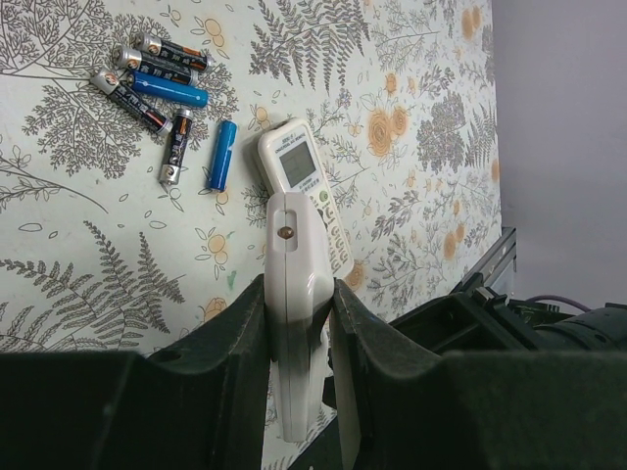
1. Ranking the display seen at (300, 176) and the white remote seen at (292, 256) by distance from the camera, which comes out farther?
The display.
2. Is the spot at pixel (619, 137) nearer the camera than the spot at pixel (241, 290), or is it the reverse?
The spot at pixel (241, 290).
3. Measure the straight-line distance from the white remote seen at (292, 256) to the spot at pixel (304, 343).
2.9 cm.
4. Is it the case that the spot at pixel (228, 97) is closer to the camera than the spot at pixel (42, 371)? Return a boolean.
False
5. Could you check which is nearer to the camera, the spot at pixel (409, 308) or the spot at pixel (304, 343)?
The spot at pixel (304, 343).
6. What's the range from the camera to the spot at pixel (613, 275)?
65.8 cm.
